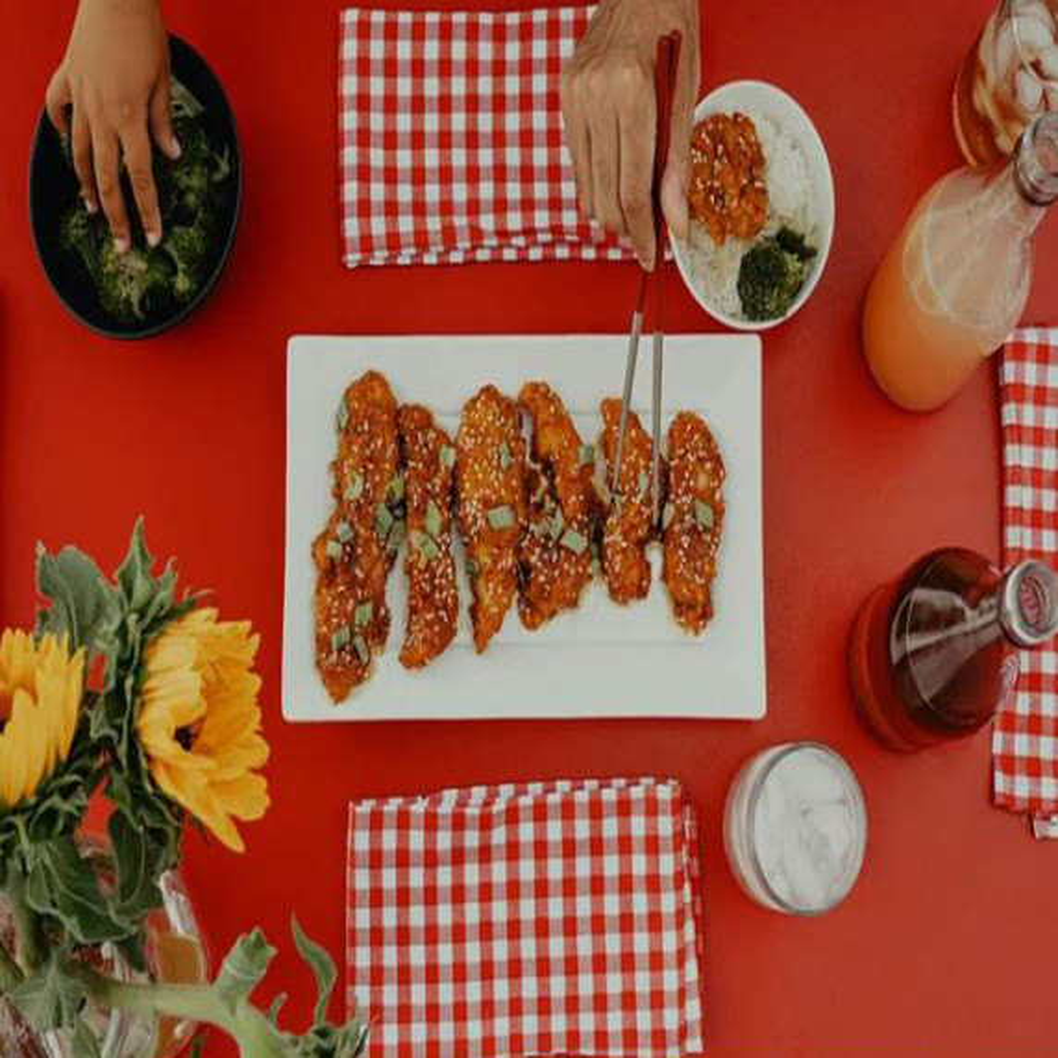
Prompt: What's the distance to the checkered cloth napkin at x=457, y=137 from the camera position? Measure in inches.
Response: approx. 49.7 inches

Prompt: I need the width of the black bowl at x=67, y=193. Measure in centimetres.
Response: approx. 16.4 centimetres

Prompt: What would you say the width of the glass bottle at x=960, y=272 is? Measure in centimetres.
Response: approx. 8.1 centimetres

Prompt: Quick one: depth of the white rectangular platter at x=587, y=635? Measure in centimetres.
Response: approx. 122.5 centimetres

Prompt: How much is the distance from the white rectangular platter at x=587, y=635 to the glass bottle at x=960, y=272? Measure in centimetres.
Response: approx. 30.5 centimetres

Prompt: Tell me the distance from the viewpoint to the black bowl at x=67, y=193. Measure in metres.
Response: approx. 1.217 metres

